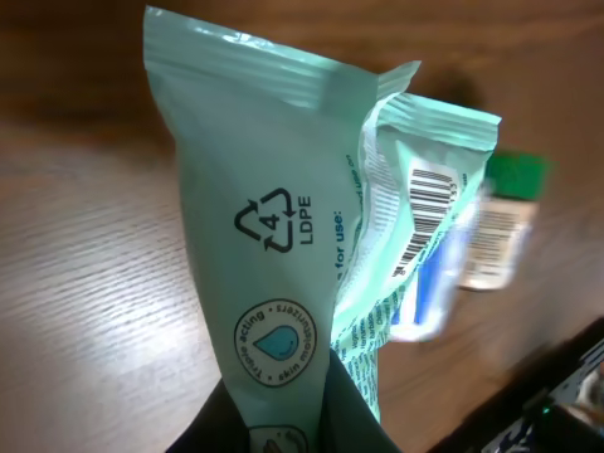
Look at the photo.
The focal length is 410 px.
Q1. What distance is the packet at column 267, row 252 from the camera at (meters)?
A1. 0.071 m

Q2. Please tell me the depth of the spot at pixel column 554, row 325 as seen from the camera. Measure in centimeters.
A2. 50.0 cm

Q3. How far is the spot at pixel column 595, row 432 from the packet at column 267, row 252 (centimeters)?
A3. 51.1 cm

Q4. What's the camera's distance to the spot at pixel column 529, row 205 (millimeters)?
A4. 242 mm

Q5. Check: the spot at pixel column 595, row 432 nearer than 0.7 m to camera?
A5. yes

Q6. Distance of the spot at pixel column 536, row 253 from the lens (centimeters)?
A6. 41.4 cm

